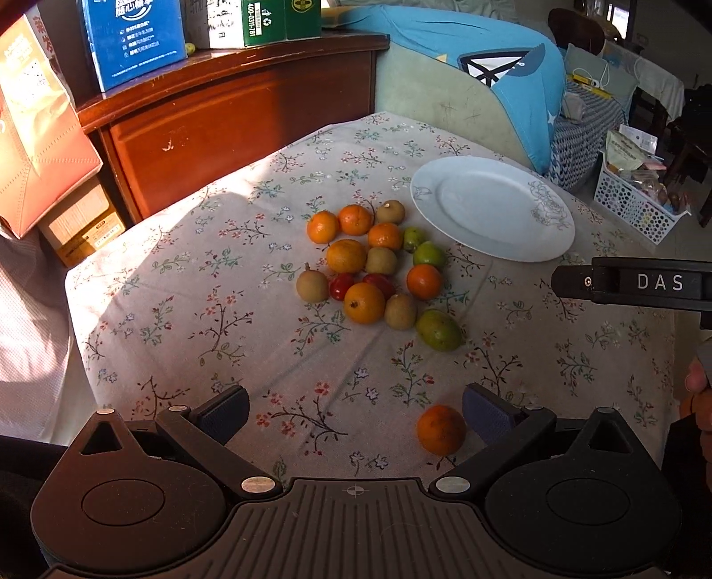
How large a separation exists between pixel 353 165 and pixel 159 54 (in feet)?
1.102

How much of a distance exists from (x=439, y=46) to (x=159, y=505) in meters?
0.585

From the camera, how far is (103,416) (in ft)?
0.248

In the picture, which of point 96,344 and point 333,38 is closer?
point 96,344

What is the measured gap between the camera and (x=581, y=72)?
112.1 centimetres

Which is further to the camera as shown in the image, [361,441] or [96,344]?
[96,344]

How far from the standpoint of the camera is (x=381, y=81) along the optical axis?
50.9 cm

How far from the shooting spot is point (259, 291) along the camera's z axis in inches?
11.06

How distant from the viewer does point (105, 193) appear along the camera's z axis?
15.15 inches

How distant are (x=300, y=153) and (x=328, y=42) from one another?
182 mm

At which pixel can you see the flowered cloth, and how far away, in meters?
(177, 311), 0.263 meters

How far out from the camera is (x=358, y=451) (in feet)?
0.640

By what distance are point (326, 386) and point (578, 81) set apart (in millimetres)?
1838

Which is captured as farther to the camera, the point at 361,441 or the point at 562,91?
the point at 562,91

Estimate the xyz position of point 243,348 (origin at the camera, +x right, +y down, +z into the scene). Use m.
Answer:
(-0.087, 0.032, 0.243)

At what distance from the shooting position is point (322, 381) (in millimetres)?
226

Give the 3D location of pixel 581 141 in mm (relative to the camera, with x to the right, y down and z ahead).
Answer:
(577, -426, 629)

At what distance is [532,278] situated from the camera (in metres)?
0.297
